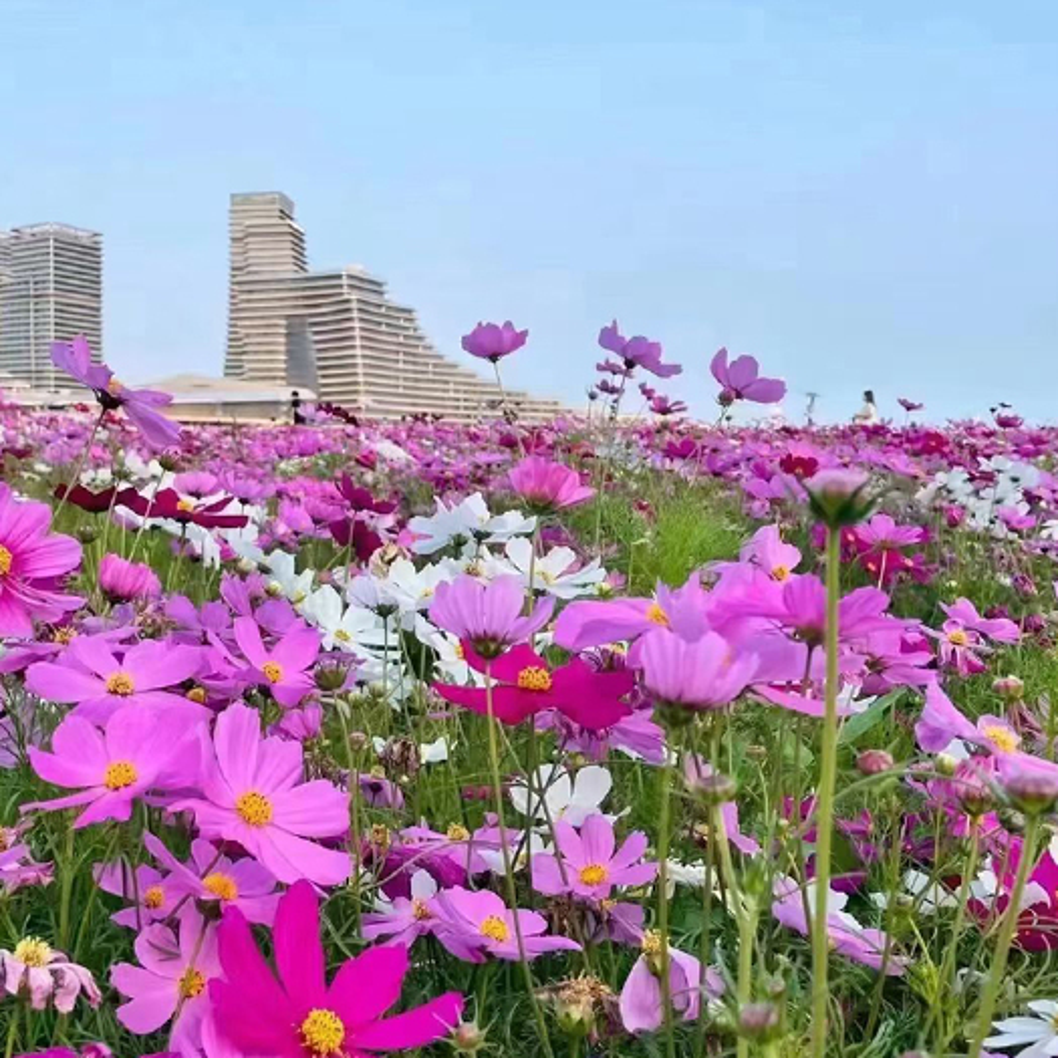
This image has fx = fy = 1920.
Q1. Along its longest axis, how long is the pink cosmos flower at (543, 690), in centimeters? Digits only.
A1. 8.7

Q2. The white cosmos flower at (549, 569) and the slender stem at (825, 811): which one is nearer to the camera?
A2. slender stem

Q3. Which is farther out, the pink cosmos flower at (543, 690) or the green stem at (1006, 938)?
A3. pink cosmos flower

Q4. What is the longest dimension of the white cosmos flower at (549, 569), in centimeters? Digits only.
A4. 6.9

